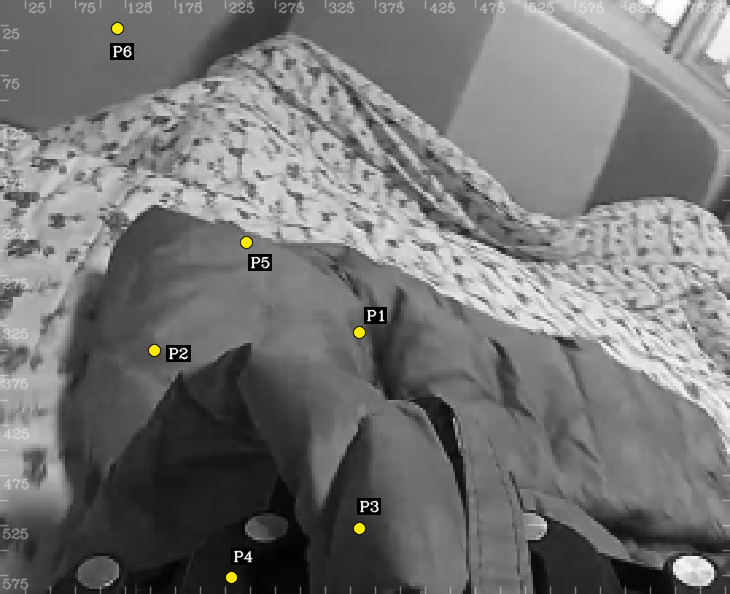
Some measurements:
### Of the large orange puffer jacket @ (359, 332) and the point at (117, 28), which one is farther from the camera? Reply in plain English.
Ranking the point at (117, 28) and the large orange puffer jacket @ (359, 332) by depth, the farther comes out as the point at (117, 28).

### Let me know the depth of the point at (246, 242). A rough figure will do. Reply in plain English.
From the lens, the point at (246, 242) is about 31 cm away.

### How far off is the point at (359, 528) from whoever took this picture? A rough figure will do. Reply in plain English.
From the lens, the point at (359, 528) is about 7 cm away.

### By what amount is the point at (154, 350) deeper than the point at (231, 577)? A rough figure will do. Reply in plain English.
The difference in camera distance, the point at (154, 350) minus the point at (231, 577), is 16 cm.

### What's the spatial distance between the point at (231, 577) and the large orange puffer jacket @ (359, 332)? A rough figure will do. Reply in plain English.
Measured point to point, the point at (231, 577) and the large orange puffer jacket @ (359, 332) are 25 cm apart.

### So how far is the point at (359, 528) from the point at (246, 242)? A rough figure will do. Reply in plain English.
Straight-line distance, the point at (359, 528) to the point at (246, 242): 26 cm.

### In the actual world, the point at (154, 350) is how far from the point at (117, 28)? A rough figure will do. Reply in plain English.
The actual distance between the point at (154, 350) and the point at (117, 28) is close to 137 cm.

